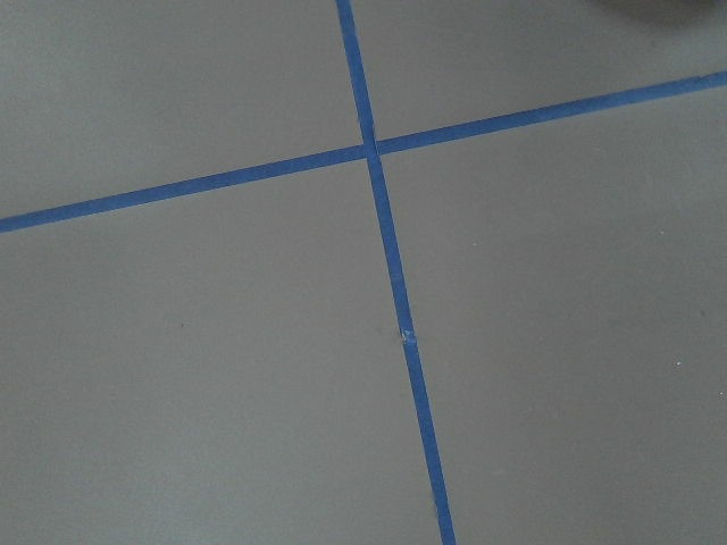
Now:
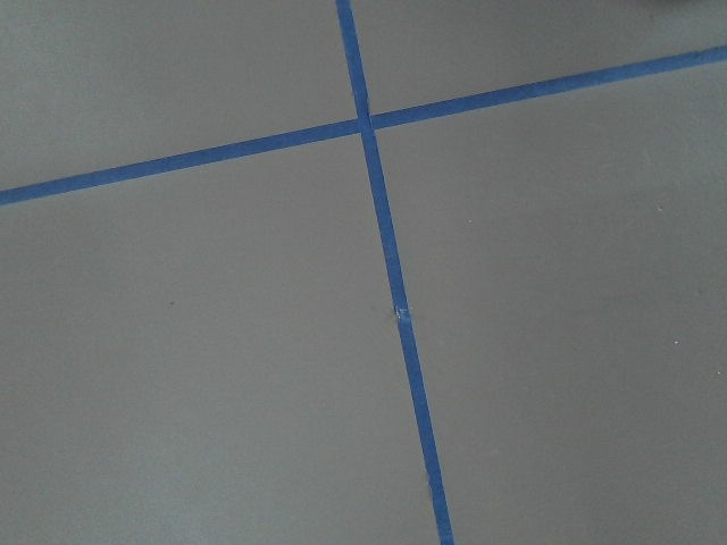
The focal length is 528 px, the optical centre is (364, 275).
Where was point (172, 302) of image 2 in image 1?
[181, 324]
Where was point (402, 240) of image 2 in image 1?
[407, 263]
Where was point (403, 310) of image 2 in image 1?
[409, 332]
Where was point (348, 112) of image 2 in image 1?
[353, 138]
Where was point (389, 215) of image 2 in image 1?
[394, 238]
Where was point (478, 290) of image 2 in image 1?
[483, 312]
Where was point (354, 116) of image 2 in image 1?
[360, 142]
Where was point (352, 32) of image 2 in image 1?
[358, 59]
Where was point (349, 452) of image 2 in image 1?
[355, 471]
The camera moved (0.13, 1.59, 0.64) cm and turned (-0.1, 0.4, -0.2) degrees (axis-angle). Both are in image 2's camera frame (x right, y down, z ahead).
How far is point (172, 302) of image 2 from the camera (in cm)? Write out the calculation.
Same point in image 1: (181, 324)
Lens distortion: small
With the camera's turn undone = (181, 324) rotated by (0.1, -0.4, 0.2) degrees = (177, 323)
Parallax in y = 323 - 302 = 21 px
Pixels from centre = 323 - 275 = 48 px
Depth = (focal length * move down - pixels from centre * move ahead) / parallax = (528 * 1.59 - 48 * 0.64) / 21 = (839.52 - 30.72) / 21 = 808.8 / 21 = 38.5 cm
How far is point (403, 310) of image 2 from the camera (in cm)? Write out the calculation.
Same point in image 1: (409, 332)
Lens distortion: small
With the camera's turn undone = (409, 332) rotated by (0.1, -0.4, 0.2) degrees = (405, 331)
Parallax in y = 331 - 310 = 21 px
Pixels from centre = 331 - 275 = 56 px
Depth = (focal length * move down - pixels from centre * move ahead) / parallax = (528 * 1.59 - 56 * 0.64) / 21 = (839.52 - 35.84) / 21 = 803.68 / 21 = 38.3 cm
